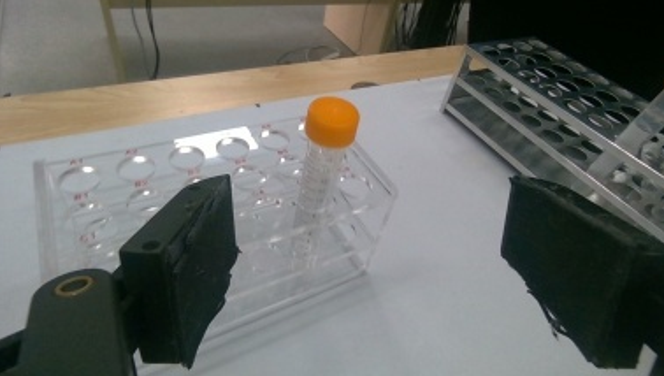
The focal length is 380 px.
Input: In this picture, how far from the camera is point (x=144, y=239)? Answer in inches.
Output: 2.6 in
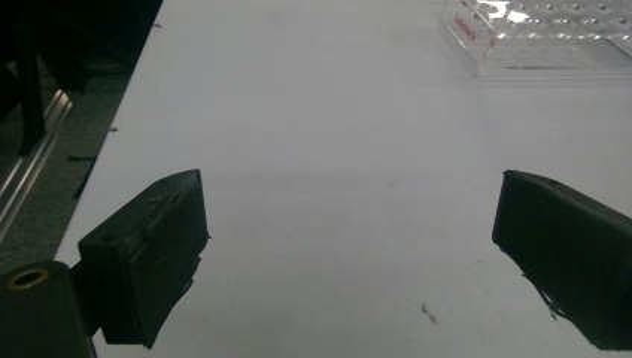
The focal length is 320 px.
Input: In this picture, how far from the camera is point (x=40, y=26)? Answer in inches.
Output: 40.5 in
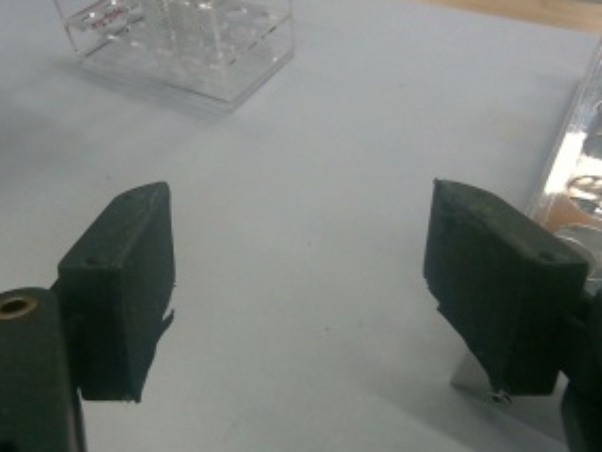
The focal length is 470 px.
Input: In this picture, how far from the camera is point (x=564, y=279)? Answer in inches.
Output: 2.9 in
